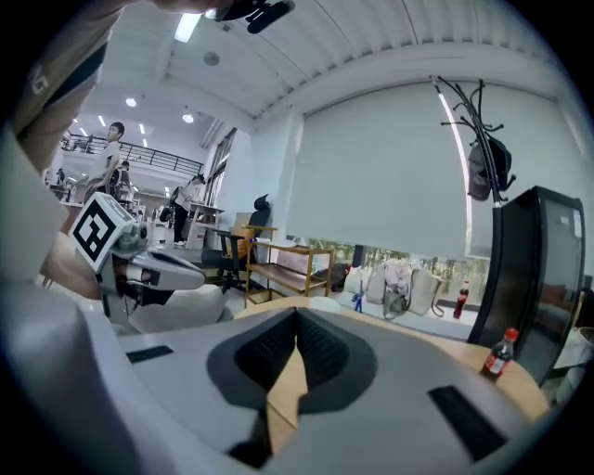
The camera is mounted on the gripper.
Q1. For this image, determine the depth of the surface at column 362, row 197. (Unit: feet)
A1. 3.9

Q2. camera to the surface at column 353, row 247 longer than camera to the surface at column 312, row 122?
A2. No.

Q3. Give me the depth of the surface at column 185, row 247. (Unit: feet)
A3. 6.8

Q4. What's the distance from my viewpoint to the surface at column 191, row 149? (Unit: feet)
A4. 18.0

